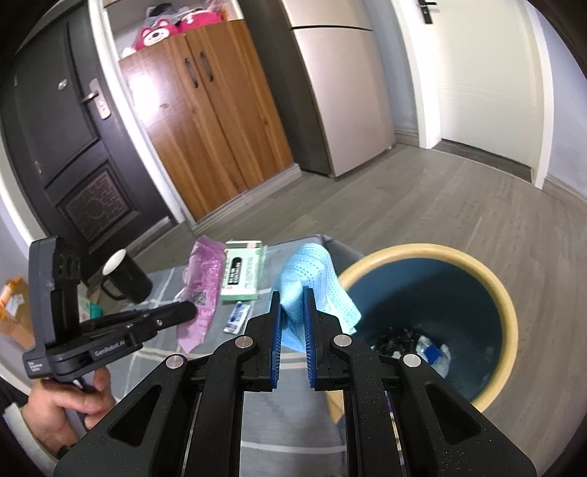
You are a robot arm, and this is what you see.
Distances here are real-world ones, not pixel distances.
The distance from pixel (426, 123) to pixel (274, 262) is 1249 mm.
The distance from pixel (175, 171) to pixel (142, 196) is 600 mm.
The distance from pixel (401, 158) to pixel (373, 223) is 586 mm.
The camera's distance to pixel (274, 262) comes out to 407 mm.
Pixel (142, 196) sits 1186 mm from the camera.
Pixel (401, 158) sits 1077 mm from the camera.
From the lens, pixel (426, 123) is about 1020 mm away.
